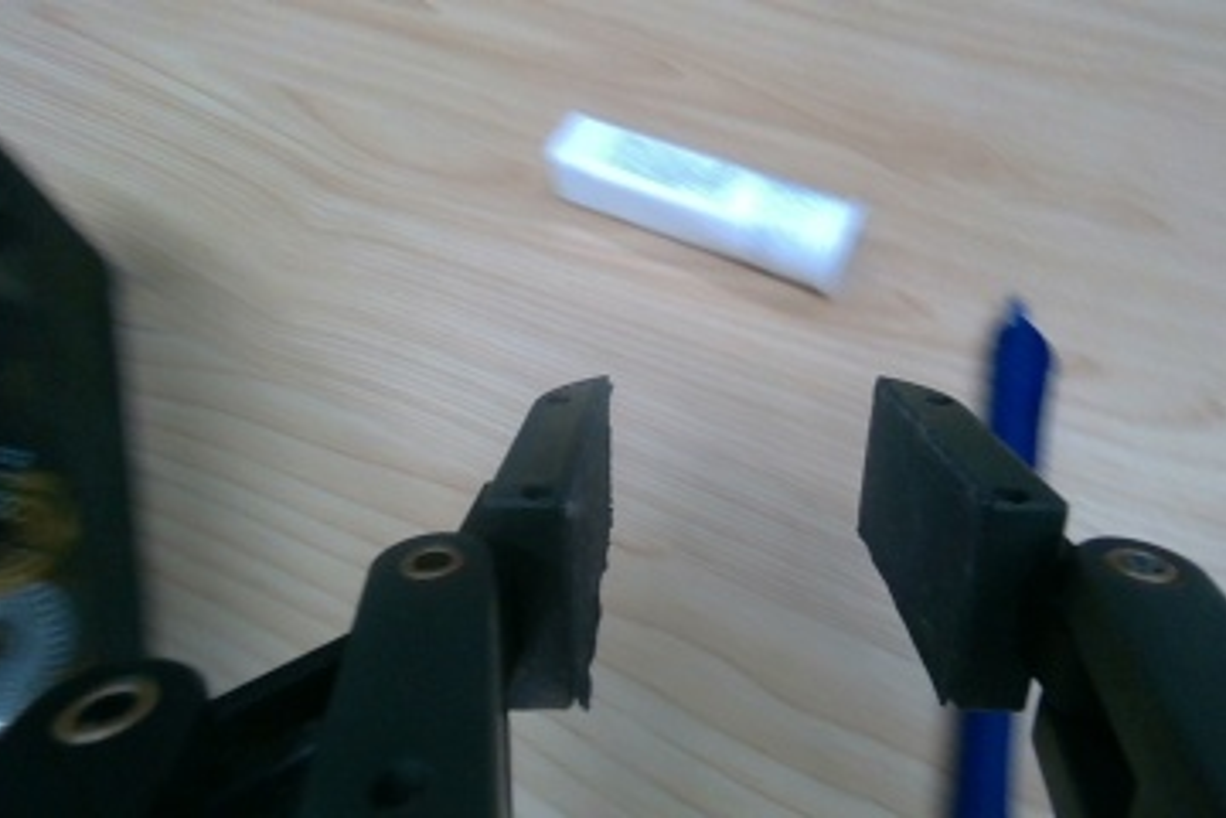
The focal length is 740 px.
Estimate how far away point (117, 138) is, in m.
0.247
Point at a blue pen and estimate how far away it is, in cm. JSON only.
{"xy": [1016, 383], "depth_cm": 18.8}
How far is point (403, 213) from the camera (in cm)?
22.9
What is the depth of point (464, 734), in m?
0.050
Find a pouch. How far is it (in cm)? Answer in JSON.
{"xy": [15, 461], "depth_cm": 16.6}
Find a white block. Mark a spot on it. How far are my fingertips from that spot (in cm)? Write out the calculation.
Where the fingertips would meet: pixel (724, 451), depth ~ 11.2 cm
White block: pixel (706, 202), depth ~ 20.1 cm
Ahead = object depth - fingertip depth = 20.1 - 11.2 = 8.9 cm
Right of the fingertips ~ 0.2 cm
Down from the fingertips ~ -6.2 cm
Straight-line distance = sqrt(ahead**2 + right**2 + down**2) = sqrt(8.9**2 + 0.2**2 + (-6.2)**2) = 10.8 cm
